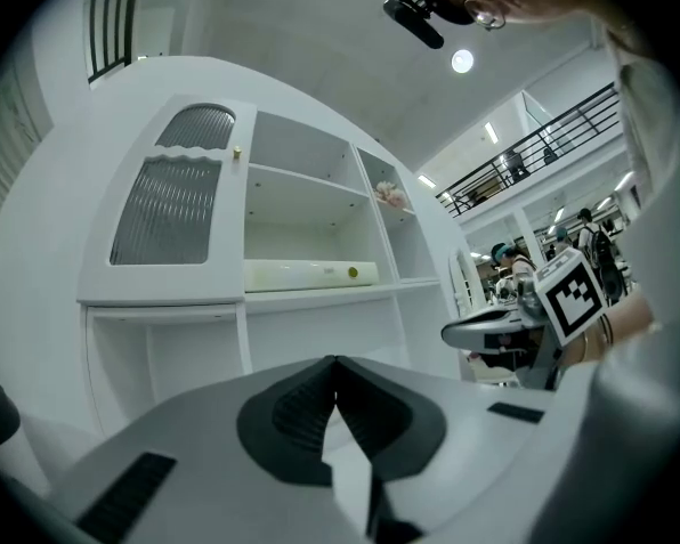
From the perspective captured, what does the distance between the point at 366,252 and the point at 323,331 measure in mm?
301

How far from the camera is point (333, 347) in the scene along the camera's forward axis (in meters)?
0.561

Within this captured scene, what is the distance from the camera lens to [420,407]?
0.173 ft

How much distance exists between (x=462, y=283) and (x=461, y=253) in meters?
0.407

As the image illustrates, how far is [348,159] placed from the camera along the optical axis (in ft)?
2.081

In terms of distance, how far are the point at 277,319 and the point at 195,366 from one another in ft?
0.863

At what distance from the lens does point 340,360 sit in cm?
10.0

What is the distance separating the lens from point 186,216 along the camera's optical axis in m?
0.228

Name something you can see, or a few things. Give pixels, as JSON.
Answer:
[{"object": "ribbed glass door", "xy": [176, 201]}]

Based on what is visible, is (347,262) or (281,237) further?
(281,237)

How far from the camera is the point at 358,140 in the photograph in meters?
1.244

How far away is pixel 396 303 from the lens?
2.642 feet

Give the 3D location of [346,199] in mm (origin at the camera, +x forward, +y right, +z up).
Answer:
(536, 22, 239)

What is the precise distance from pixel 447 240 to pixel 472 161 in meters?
4.887

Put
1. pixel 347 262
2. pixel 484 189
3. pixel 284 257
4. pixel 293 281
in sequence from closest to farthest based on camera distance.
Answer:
pixel 293 281, pixel 347 262, pixel 284 257, pixel 484 189

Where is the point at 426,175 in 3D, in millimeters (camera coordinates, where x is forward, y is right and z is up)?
(4663, 2703, 3008)

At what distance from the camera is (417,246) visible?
69.7 cm

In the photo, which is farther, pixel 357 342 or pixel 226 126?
pixel 357 342
